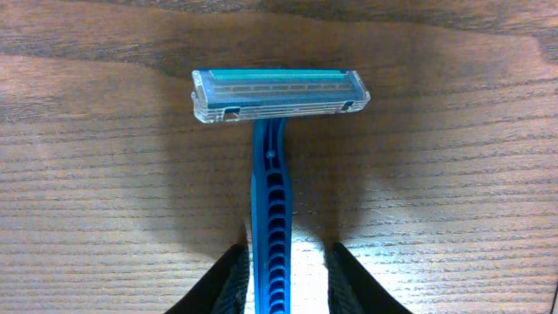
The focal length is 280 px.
Prompt: Hey, is the blue razor within 100mm of your fingertips right now? Write 1 for yes and 0 for no.
Response: 1

